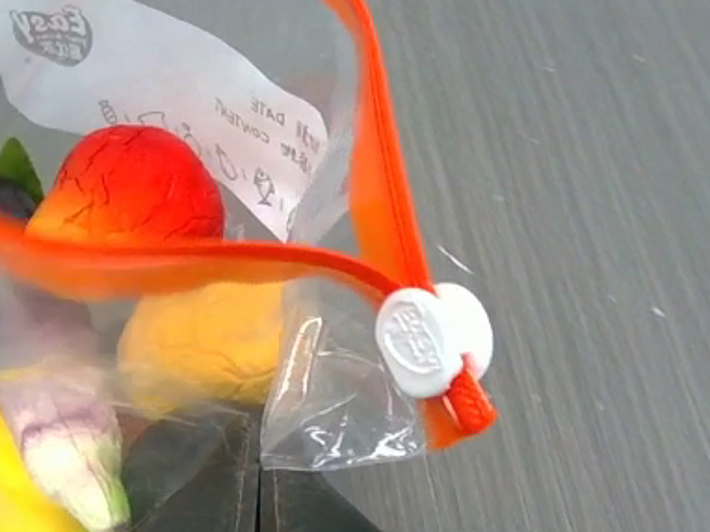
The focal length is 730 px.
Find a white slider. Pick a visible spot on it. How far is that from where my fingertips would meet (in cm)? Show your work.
Where the fingertips would meet: at (259, 432), depth ~ 14.9 cm
White slider: at (426, 332), depth ~ 10.5 cm
Forward = object depth - fingertip depth = 10.5 - 14.9 = -4.4 cm
Right of the fingertips ~ 2.5 cm
Down from the fingertips ~ -2.0 cm
Total distance = sqrt(forward**2 + right**2 + down**2) = sqrt((-4.4)**2 + 2.5**2 + (-2.0)**2) = 5.4 cm
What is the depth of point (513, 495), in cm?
36.6
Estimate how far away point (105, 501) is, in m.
0.181
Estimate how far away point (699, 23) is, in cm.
52.9
